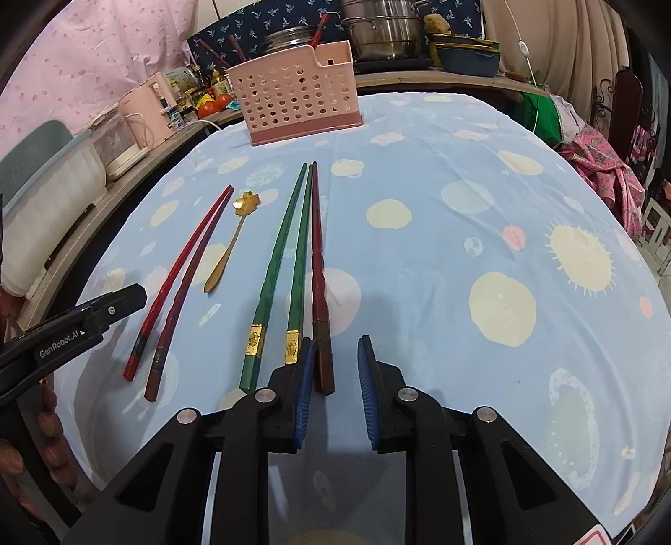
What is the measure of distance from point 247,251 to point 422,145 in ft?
0.722

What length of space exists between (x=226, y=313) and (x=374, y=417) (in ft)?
0.409

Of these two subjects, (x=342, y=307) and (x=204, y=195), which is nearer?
(x=342, y=307)

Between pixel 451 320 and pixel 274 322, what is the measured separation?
0.100 meters

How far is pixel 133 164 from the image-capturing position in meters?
0.512

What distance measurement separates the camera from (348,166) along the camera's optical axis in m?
0.248

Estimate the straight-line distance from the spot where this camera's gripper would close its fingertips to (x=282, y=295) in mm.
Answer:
55

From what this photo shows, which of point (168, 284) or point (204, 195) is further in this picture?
point (204, 195)

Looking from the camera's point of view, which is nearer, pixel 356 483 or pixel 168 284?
pixel 356 483

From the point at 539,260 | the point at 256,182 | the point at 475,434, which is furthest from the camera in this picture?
the point at 256,182

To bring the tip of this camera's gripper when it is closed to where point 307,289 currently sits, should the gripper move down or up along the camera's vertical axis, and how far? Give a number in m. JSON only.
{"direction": "up", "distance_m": 0.032}

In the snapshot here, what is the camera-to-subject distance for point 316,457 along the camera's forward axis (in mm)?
97

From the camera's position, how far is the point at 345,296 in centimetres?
15.1

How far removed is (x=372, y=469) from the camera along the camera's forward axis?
0.090 meters

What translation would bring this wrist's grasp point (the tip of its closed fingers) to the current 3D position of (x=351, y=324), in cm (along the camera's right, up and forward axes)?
(0.6, 1.3, 0.9)

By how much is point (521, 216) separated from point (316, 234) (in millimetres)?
161

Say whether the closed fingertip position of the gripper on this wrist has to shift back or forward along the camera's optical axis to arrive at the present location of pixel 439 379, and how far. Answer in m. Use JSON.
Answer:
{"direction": "back", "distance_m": 0.019}

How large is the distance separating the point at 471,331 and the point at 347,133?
1.013ft

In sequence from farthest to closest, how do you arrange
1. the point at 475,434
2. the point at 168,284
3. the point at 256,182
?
the point at 256,182, the point at 168,284, the point at 475,434

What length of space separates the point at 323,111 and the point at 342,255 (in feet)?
0.940

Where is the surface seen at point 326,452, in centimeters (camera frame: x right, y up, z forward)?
(-0.5, -7.6, 9.8)

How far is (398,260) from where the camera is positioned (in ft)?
0.522

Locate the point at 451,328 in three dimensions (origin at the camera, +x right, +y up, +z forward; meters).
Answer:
(0.059, -0.024, 0.124)

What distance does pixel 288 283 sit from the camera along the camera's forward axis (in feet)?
0.544

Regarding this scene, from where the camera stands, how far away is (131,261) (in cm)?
24.0

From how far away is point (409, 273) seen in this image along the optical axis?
0.497 ft

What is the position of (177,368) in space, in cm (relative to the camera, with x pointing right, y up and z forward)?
(-10.5, -5.7, 14.0)
